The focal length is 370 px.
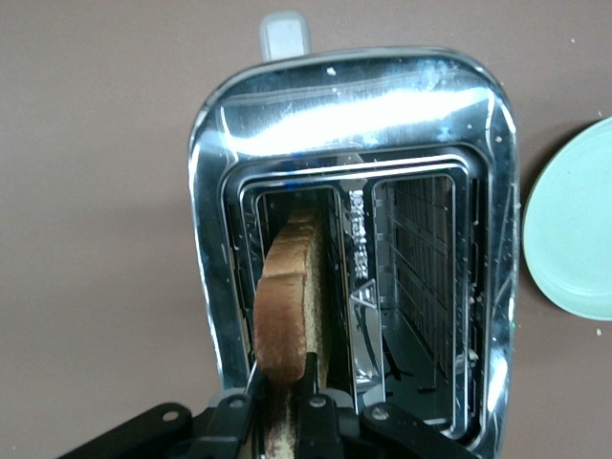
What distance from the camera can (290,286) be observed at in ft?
0.453

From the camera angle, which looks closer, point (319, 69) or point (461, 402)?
point (319, 69)

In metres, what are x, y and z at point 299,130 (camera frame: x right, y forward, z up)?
(-0.004, 0.154, 0.043)

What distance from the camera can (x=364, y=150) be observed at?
0.157 m

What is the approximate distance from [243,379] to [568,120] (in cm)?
35.9

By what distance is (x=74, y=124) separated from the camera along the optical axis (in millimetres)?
327

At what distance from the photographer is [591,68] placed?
1.075 feet

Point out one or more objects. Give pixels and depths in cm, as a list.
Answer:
- toaster (215, 249): 16.6 cm

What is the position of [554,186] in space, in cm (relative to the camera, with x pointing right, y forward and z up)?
(22.6, 33.9, 4.3)

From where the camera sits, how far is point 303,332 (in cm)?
13.2

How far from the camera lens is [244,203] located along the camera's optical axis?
0.162m

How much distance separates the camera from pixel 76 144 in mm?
331

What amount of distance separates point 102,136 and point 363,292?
0.935 feet

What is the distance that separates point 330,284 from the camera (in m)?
0.192

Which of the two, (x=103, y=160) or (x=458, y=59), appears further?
(x=103, y=160)

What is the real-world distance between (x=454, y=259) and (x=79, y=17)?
34.9cm

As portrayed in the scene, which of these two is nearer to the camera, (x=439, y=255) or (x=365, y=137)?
(x=365, y=137)

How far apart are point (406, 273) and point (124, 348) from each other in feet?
0.981
